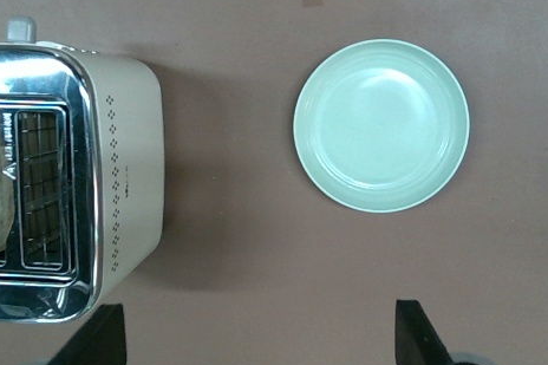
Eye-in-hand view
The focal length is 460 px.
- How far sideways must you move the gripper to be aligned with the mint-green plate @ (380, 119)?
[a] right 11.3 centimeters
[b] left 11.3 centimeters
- a
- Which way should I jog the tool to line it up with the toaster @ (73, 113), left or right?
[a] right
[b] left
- b
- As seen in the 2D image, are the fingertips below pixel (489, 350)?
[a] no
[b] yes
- a
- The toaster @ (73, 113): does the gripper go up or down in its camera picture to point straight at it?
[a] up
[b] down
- a
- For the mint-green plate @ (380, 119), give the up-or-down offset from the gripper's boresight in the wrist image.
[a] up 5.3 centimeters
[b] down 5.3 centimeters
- a
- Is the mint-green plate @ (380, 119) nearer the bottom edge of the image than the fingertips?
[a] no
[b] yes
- a
